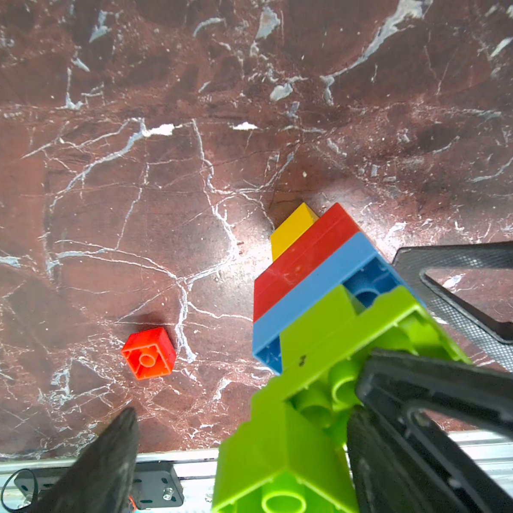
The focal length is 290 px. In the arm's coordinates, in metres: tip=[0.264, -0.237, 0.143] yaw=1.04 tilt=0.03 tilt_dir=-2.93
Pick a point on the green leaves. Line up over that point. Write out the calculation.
Green leaves: at (282, 444)
Going straight down, the gripper lands at: (243, 418)
Gap right in the image ≈ 0.011 m
Gap up in the image ≈ 0.005 m, after correcting for the viewing angle (in raw pixels, the point is below the landing spot)
Image right, in the arm's axes = (cos(yaw), sin(yaw)) = (cos(1.04), sin(1.04)) = (0.506, 0.862)
Image up, in the arm's axes = (-sin(yaw), cos(yaw)) = (-0.862, 0.506)
Move = gap right × image right + gap up × image up = 0.011 × (0.506, 0.862) + 0.005 × (-0.862, 0.506) = (0.001, 0.012) m
Target = tip + move = (0.264, -0.237) + (0.001, 0.012) = (0.265, -0.225) m
Length of the move = √(0.001² + 0.012²) = 0.012 m
Lined up before the move (within 0.02 m)? 0.012 < 0.02, so yes
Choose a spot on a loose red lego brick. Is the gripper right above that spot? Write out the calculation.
Loose red lego brick: at (148, 354)
Going straight down, the gripper lands at: (243, 418)
Gap right in the image ≈ -0.079 m
Gap up in the image ≈ -0.081 m, after correcting for the viewing angle (in raw pixels, the point is above the landing spot)
Image right, in the arm's axes = (cos(yaw), sin(yaw)) = (cos(1.04), sin(1.04)) = (0.506, 0.862)
Image up, in the arm's axes = (-sin(yaw), cos(yaw)) = (-0.862, 0.506)
Move = gap right × image right + gap up × image up = -0.079 × (0.506, 0.862) + (-0.081) × (-0.862, 0.506) = (0.030, -0.109) m
Target = tip + move = (0.264, -0.237) + (0.030, -0.109) = (0.294, -0.346) m
Length of the move = √(0.030² + (-0.109)²) = 0.113 m
Lined up (within 0.02 m)? 0.113 ≥ 0.02, so no
